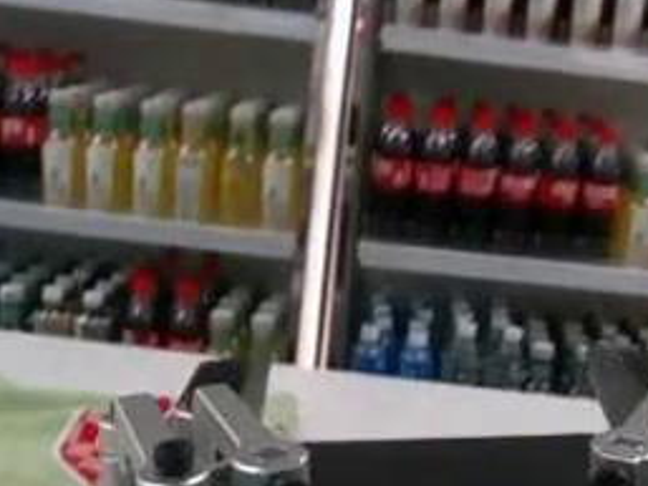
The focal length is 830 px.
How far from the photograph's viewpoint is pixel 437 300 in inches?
60.92

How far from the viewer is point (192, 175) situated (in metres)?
1.39

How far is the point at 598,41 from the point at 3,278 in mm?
1095

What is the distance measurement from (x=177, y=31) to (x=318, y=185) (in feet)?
1.75

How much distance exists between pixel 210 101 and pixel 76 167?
238mm

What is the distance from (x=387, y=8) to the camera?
1339 mm

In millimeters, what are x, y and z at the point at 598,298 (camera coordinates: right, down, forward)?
(536, 108, 1550)

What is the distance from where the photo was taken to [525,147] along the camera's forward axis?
4.371ft

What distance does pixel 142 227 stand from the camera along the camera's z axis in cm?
139.8

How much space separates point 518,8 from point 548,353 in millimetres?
579

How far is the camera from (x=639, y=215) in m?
1.30

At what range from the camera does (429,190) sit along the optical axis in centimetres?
135.7

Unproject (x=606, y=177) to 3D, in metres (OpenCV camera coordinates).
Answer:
(0.469, -0.109, 1.318)

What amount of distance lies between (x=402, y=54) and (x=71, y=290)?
71.7cm

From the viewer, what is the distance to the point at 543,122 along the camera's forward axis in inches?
56.65

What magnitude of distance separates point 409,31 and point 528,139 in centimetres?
26.1

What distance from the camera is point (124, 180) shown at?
1413 mm

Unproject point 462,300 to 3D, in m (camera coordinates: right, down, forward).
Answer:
(0.262, 0.108, 1.523)
